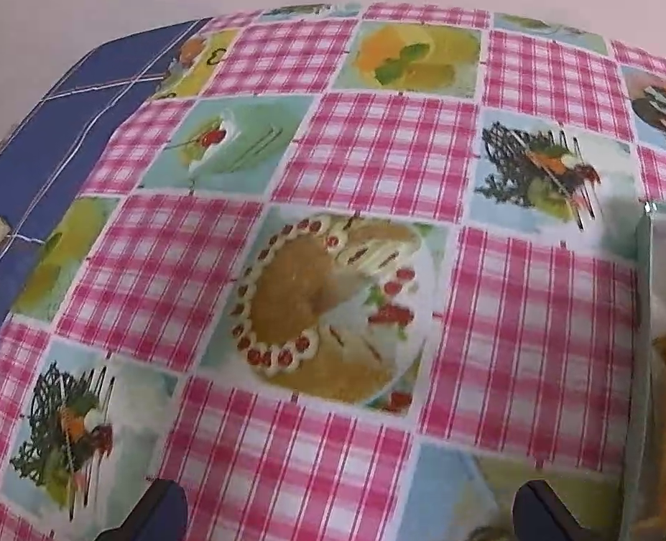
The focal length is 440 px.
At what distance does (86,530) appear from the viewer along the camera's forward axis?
0.619 ft

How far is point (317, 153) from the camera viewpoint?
309 mm

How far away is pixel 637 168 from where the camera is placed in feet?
0.86

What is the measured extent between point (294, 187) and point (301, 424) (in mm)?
158

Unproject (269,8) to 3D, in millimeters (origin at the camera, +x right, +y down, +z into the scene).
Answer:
(-76, -322, 464)

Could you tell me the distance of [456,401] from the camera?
7.83 inches

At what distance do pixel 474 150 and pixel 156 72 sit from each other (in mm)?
367

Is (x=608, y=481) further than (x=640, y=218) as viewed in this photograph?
No

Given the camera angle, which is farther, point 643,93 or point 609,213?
point 643,93

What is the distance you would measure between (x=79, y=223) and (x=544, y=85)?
1.301 ft

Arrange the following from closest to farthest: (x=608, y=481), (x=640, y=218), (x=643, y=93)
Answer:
(x=608, y=481) < (x=640, y=218) < (x=643, y=93)

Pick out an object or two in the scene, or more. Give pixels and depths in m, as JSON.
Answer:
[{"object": "checked tablecloth", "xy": [321, 144], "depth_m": 0.313}, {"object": "tray", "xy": [648, 317], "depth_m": 0.178}]

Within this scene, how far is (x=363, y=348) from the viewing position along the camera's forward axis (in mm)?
222

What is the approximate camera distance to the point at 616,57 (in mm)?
331

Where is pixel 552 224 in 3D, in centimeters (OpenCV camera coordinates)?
(13.2, -3.3, 24.5)

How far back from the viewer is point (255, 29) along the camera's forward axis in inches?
16.93

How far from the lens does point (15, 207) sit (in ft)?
1.22

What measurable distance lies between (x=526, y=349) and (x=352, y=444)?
10.1 cm
